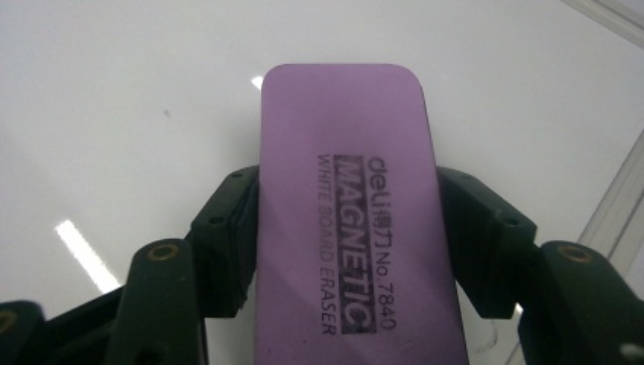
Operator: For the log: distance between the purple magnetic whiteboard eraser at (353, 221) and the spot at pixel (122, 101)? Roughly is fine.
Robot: Roughly 0.11m.
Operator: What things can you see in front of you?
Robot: A whiteboard eraser, gripper fingers and a white surface
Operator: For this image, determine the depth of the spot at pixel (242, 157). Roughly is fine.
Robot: Roughly 0.12m.
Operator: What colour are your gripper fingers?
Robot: My gripper fingers are black.
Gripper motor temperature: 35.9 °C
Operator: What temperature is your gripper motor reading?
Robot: My gripper motor is reading 35.9 °C.
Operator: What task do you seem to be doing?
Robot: Gripping a whiteboard eraser
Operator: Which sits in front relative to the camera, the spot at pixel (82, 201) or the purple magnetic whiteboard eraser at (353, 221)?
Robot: The purple magnetic whiteboard eraser at (353, 221).
